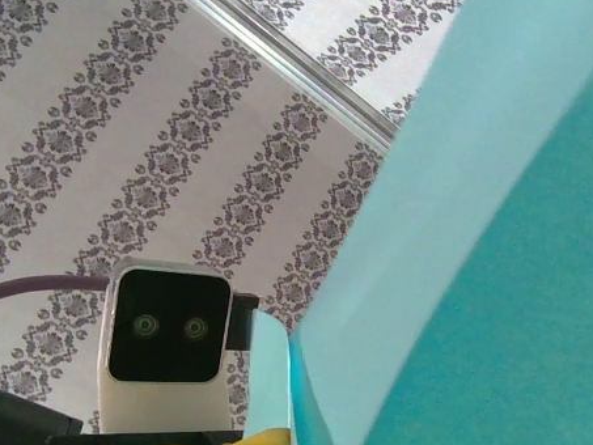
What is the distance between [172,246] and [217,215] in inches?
3.31

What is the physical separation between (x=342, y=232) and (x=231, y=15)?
1.237 feet

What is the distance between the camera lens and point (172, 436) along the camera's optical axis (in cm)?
17.9

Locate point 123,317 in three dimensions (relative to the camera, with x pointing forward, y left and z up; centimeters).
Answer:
(18.5, 6.3, -3.5)

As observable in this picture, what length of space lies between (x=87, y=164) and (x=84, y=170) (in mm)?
10

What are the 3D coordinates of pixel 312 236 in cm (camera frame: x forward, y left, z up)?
(83.6, -2.5, -2.3)

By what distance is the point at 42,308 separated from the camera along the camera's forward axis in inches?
26.59

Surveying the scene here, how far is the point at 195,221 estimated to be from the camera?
0.770m

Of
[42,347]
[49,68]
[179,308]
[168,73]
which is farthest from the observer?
[168,73]

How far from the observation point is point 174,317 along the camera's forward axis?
0.629 ft

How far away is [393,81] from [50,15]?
494 millimetres

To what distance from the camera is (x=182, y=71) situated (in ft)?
2.582

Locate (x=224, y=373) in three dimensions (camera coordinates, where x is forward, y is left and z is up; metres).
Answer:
(0.204, 0.029, -0.061)

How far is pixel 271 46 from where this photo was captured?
819 millimetres

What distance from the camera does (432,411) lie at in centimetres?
15.9

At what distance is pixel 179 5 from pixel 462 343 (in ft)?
2.514

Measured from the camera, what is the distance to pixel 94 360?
692mm

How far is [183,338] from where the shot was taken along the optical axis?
19.4cm

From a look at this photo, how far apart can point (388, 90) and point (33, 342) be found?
623 millimetres

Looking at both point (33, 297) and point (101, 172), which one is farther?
point (101, 172)

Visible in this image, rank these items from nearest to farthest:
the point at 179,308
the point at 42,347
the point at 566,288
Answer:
the point at 566,288, the point at 179,308, the point at 42,347

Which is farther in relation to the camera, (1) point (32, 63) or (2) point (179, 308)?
(1) point (32, 63)
